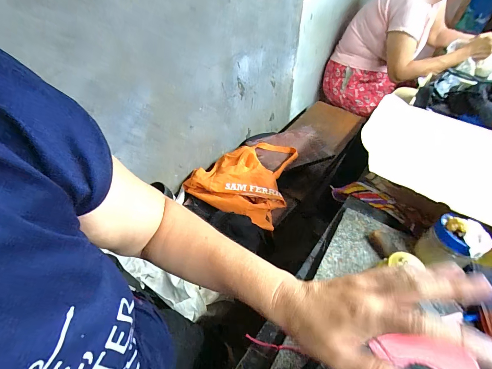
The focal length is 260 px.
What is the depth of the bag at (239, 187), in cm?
86.7
